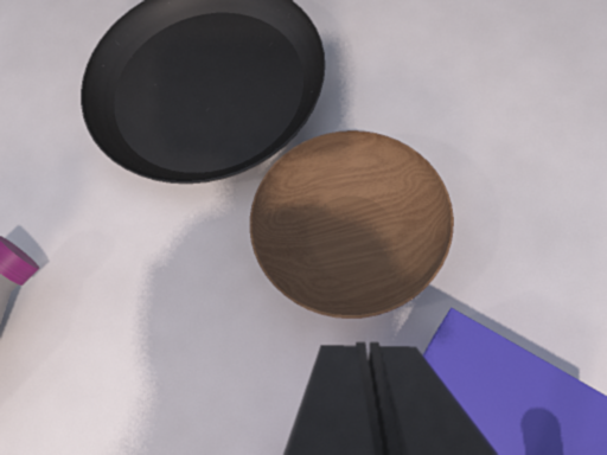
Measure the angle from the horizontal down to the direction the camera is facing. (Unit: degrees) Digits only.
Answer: 67
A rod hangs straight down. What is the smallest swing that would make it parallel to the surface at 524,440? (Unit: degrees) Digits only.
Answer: 90
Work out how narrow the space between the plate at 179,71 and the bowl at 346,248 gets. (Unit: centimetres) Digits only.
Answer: 1.4
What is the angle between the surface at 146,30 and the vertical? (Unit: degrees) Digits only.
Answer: 52
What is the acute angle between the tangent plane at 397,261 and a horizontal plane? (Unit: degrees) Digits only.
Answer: 29
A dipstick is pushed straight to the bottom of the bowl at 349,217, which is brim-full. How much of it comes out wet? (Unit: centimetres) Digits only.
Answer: 3.0
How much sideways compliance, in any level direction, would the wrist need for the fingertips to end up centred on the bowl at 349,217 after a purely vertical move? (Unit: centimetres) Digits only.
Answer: 10.4
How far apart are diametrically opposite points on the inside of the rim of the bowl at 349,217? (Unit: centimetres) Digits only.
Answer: 11.1
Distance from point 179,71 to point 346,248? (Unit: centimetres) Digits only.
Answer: 18.4
